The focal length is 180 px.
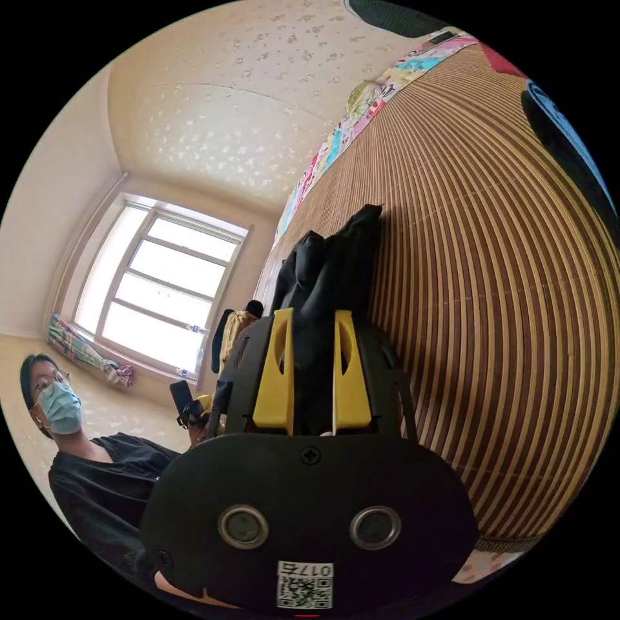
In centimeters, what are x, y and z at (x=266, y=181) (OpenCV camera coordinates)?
(-44.4, -140.6, 153.3)

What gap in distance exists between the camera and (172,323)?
1647mm

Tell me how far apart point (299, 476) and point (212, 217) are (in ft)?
8.041

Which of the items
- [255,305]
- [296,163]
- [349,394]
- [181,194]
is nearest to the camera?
[349,394]

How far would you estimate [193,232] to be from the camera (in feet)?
6.235

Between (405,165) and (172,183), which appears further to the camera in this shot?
(172,183)

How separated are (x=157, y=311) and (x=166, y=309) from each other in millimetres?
109

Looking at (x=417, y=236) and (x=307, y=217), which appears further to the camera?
(x=307, y=217)

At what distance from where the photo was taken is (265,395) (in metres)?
0.068

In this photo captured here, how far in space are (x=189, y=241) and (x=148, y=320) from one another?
1072 mm

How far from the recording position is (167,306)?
166.4 centimetres

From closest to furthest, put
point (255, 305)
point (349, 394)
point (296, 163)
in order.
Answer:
point (349, 394), point (255, 305), point (296, 163)

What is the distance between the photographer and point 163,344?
5.167 ft

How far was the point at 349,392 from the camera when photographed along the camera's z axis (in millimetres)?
69

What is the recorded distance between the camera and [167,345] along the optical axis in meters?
1.591

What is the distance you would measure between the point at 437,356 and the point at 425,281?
2.51 inches

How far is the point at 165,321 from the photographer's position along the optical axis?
161.9cm

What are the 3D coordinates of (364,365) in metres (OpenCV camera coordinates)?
(0.025, 0.022, 0.079)

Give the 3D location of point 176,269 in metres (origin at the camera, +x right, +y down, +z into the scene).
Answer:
(-1.567, -0.565, 1.760)

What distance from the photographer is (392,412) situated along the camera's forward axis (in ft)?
0.199

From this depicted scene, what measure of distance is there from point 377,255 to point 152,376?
86.31 inches

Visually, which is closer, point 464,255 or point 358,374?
point 358,374

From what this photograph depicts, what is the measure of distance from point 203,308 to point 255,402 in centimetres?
210.4
